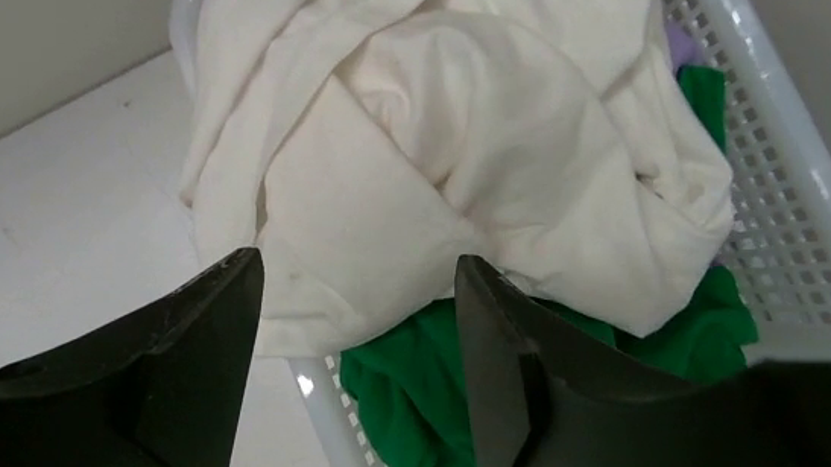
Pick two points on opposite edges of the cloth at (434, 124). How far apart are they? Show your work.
Real size ≈ 22.6 cm
Edges: (191, 140), (689, 109)
Size in pixels = √((689 − 191)² + (140 − 109)²) = 499 px
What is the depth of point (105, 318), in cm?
42.6
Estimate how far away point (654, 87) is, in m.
0.265
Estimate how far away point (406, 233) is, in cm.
23.1
